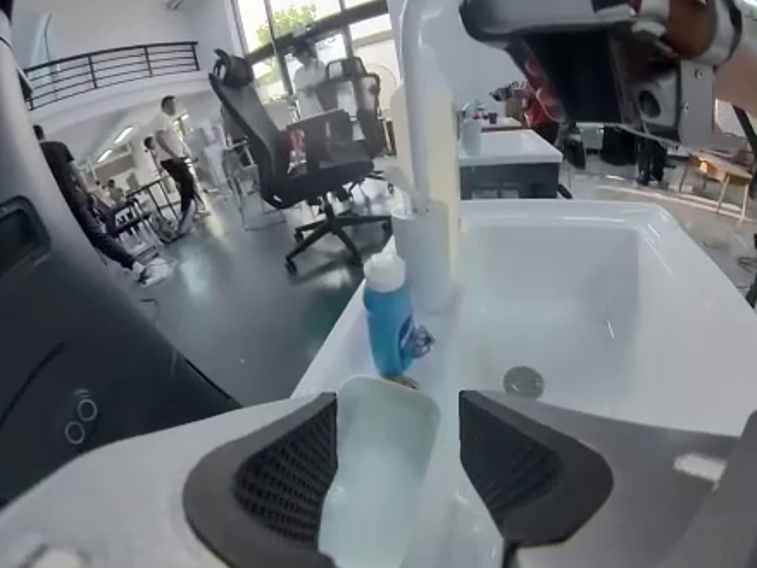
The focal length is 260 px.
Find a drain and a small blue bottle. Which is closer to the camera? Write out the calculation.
Drain: at (523, 382), depth ≈ 33.9 cm
Small blue bottle: at (385, 315), depth ≈ 17.9 cm
Comparison: 17.9 < 33.9
Closer: small blue bottle
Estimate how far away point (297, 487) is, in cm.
6.5
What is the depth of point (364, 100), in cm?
194.6
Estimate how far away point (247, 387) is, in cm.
82.4
